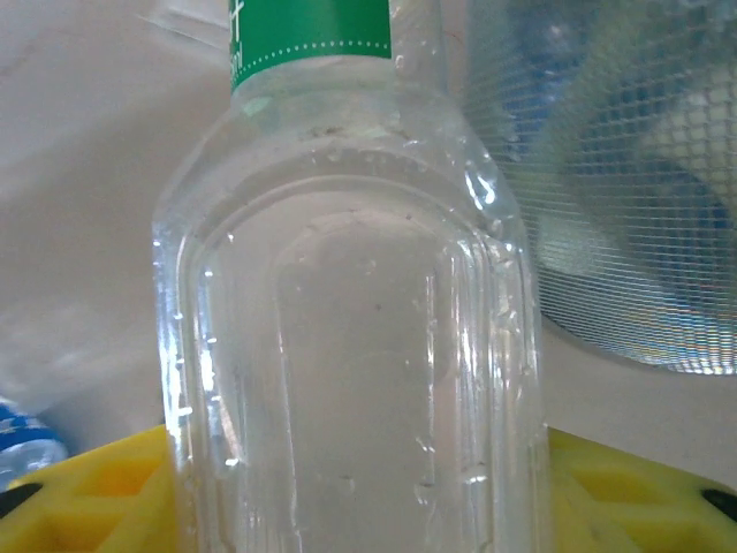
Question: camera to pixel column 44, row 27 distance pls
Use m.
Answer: It's about 0.32 m away.

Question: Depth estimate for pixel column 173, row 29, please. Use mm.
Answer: 304 mm from the camera.

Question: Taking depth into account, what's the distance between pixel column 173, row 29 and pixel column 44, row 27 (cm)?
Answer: ~10 cm

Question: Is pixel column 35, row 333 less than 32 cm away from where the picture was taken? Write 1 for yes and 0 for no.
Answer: 1

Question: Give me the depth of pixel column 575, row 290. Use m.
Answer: About 0.16 m from the camera.

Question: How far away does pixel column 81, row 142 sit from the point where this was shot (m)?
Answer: About 0.29 m.

